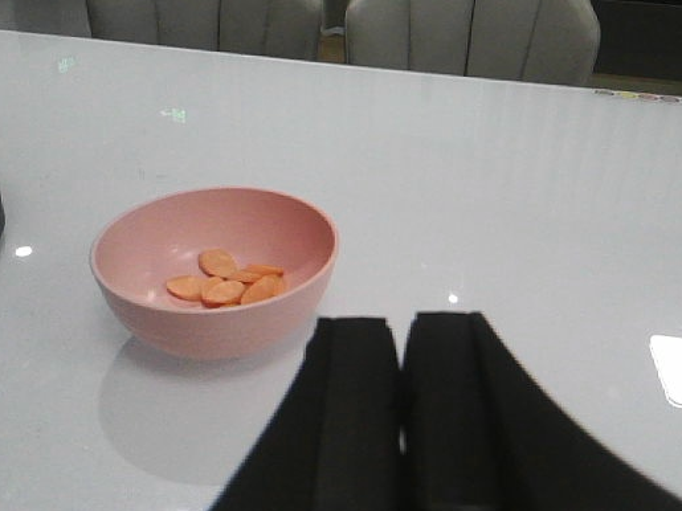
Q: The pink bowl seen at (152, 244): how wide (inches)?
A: around 4.6 inches
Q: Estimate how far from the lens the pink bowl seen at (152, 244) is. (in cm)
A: around 39.3 centimeters
